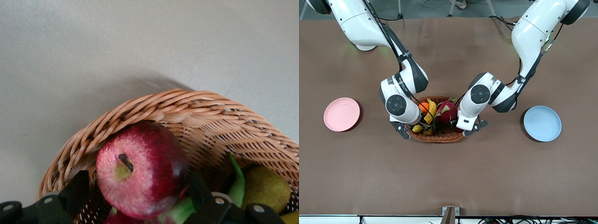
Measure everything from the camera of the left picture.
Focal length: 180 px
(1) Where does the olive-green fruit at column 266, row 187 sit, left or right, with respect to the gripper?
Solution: Right, no doubt.
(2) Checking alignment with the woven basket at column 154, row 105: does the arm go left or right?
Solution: The answer is right.
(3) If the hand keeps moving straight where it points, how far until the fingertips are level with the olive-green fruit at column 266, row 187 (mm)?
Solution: The olive-green fruit at column 266, row 187: 30 mm.
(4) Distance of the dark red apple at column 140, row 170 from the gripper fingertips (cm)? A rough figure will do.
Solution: The gap is 5 cm.
